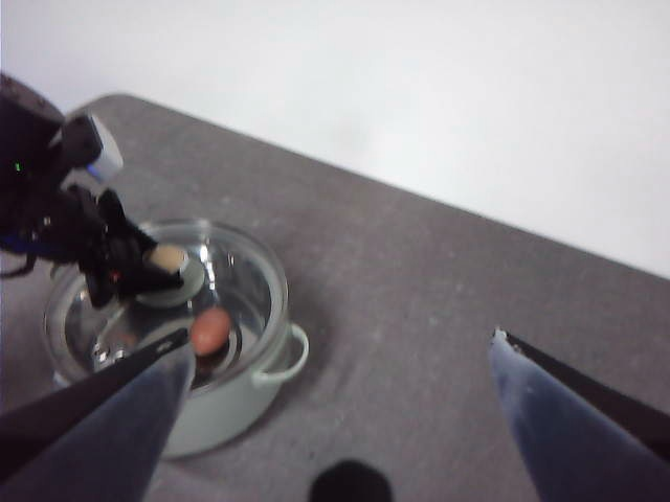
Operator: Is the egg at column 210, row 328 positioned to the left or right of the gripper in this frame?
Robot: left
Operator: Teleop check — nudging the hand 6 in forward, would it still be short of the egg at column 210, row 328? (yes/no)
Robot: yes
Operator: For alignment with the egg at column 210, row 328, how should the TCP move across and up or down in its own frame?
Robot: left by 5.5 in / down by 7.5 in
